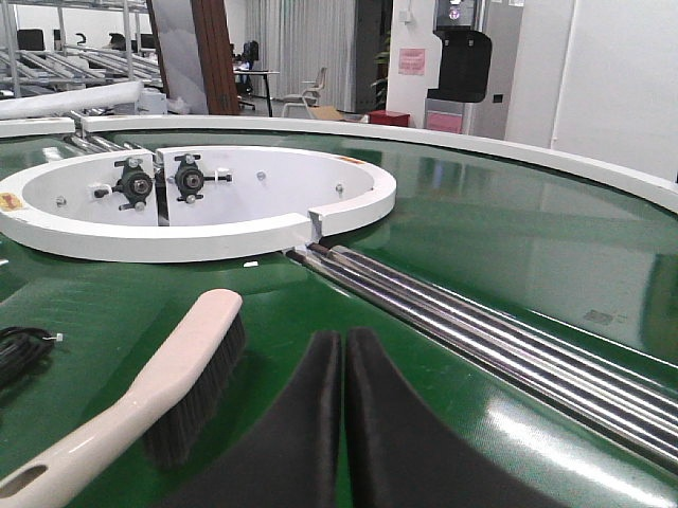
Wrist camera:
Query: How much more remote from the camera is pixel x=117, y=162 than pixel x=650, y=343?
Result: 515 millimeters
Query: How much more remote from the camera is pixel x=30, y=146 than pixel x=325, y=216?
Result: 557 millimeters
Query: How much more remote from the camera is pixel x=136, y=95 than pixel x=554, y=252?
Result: 1137 millimeters
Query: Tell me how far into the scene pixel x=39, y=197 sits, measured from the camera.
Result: 821 millimeters
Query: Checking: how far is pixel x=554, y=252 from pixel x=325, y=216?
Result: 319 millimeters
